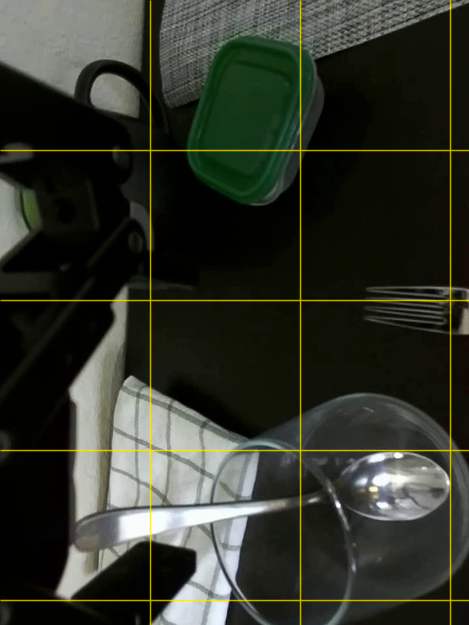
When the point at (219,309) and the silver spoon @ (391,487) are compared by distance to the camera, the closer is the silver spoon @ (391,487).
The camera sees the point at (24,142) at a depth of 81 mm.
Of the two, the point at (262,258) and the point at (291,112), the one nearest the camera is the point at (291,112).
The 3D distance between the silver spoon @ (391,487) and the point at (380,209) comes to 146 mm.
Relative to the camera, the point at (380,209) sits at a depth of 267 mm.
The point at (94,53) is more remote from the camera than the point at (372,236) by 146 mm.
